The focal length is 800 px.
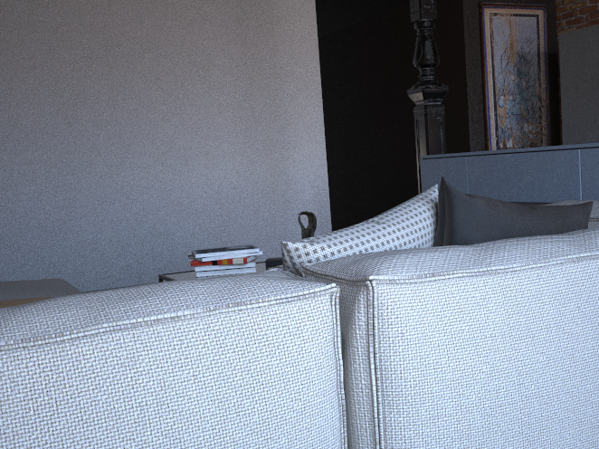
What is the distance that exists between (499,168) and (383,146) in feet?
16.2

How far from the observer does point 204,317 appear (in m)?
1.16

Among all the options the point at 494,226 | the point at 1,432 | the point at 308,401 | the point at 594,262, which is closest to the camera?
the point at 1,432

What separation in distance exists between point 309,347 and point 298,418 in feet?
0.35

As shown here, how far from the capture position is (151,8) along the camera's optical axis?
6.31 metres

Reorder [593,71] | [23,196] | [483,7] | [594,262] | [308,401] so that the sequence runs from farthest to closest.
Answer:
[483,7], [593,71], [23,196], [594,262], [308,401]

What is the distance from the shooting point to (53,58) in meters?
6.04

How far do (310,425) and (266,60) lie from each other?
226 inches

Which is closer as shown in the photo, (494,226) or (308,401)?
(308,401)

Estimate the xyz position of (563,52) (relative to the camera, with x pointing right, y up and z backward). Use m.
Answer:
(2.27, 1.48, -6.85)

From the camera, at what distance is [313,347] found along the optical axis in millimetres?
1211

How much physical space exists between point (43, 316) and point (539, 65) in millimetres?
7350

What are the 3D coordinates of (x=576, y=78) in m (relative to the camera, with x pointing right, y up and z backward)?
(2.35, 1.24, -6.73)

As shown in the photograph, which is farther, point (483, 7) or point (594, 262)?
point (483, 7)

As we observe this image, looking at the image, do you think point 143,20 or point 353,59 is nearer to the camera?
point 143,20

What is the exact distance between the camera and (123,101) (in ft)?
20.5

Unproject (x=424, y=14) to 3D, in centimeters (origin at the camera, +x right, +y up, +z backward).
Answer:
(79, 131, -504)

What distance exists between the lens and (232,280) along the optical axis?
1.26 meters

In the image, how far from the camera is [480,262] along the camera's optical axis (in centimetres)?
139

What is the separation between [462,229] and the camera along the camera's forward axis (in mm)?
1685

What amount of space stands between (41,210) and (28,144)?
1.59 ft

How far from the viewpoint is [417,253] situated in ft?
4.54

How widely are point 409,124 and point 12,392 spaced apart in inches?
304
